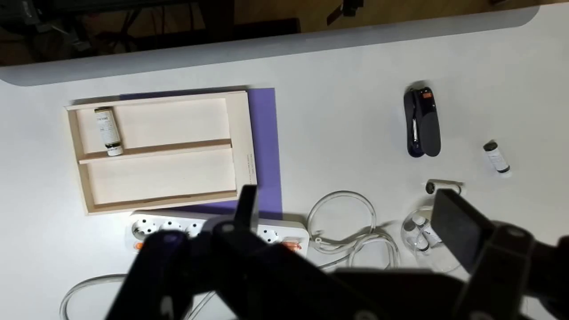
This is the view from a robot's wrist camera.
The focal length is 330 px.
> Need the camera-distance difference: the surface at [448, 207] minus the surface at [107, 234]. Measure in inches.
-17.0
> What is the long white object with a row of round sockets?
A power strip
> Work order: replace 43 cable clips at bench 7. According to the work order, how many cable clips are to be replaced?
43 cable clips
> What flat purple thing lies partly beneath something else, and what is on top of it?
A purple sheet, under the wooden tray
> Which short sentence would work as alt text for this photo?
A robot's view looks down on a pale tabletop with assorted objects.
